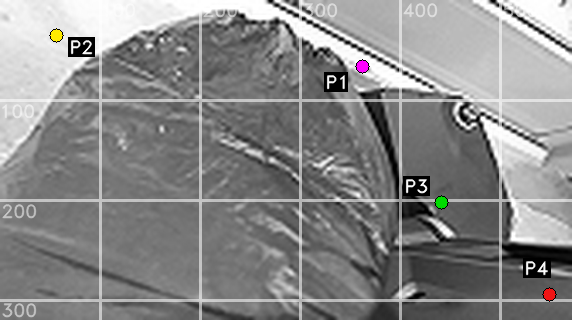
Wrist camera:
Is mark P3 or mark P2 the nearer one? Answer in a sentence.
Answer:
From the camera's viewpoint, the closer of mark P3 and mark P2 is mark P3.
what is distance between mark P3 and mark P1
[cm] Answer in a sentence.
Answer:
The distance separating mark P3 and mark P1 is roughly 46.2cm.
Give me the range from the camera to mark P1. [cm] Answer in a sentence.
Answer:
Mark P1 has a depth from the camera of 85.7cm.
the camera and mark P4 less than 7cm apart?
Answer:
no
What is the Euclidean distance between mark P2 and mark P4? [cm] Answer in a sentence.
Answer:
Between mark P2 and mark P4, the distance is 87.2cm.
